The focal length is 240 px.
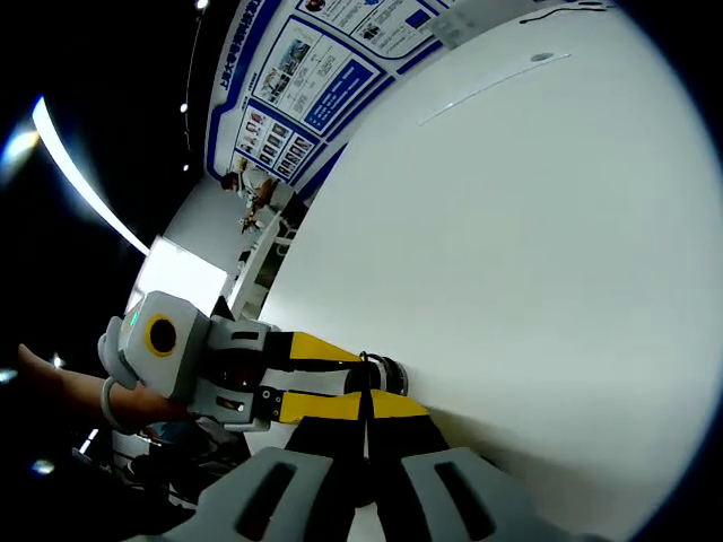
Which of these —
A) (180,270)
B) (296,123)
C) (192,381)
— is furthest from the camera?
(180,270)

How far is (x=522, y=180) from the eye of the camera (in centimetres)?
13.2

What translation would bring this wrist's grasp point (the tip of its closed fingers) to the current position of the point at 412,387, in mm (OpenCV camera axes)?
(24, 4, 8)

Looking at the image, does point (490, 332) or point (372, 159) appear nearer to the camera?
point (490, 332)

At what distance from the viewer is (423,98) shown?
0.409m

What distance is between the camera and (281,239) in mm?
1901

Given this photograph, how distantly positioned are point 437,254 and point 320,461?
0.507ft

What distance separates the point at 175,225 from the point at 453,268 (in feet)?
14.568

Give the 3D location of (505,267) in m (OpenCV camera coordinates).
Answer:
(0.080, -0.007, 0.121)

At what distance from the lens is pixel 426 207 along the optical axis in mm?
213

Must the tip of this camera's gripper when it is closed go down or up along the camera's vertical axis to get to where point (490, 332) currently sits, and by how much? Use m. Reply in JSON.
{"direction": "up", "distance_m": 0.034}

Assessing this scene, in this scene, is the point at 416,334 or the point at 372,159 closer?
the point at 416,334

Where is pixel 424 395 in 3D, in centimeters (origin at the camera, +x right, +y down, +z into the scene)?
(3.4, 6.7, 12.5)

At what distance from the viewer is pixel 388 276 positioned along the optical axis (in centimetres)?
21.1

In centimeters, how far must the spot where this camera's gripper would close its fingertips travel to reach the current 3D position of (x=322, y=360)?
3.7

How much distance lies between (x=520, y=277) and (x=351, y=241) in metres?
0.231

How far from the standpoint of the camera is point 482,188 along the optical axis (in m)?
0.162

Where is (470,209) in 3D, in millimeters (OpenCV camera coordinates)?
(79, -53, 164)

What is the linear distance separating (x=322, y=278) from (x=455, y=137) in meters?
0.256

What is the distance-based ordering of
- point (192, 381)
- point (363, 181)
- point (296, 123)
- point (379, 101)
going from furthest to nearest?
1. point (296, 123)
2. point (379, 101)
3. point (363, 181)
4. point (192, 381)

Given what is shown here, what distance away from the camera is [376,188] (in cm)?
33.5

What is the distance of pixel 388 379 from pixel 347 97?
2.445 metres

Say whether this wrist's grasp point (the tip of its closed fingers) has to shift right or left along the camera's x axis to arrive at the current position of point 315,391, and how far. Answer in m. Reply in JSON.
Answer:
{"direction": "left", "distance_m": 0.054}

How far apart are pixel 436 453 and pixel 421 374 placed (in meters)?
0.080

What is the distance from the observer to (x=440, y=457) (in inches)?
2.04

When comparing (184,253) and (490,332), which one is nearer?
(490,332)

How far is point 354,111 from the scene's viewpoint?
193.0cm
